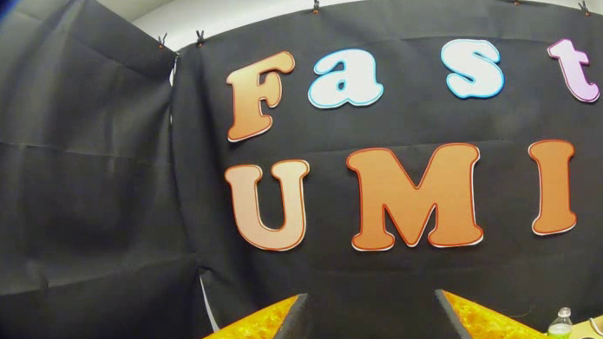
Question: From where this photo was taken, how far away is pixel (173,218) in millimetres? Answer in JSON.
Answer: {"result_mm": 935}

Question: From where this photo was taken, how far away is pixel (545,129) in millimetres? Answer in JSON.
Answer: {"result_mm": 536}

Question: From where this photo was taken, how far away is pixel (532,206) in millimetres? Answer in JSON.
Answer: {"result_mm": 526}

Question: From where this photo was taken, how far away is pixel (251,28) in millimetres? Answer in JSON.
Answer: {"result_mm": 1046}

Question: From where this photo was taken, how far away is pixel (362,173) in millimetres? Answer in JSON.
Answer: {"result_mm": 720}

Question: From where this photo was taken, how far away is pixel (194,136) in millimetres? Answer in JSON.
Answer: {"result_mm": 1017}

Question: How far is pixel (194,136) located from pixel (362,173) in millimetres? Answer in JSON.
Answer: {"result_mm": 668}

